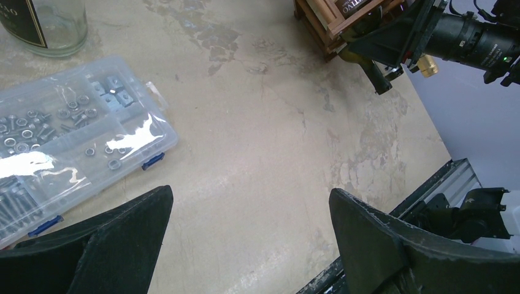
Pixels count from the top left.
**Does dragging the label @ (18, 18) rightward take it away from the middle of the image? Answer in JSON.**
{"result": "no"}

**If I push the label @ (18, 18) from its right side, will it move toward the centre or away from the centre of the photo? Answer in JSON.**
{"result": "away from the centre"}

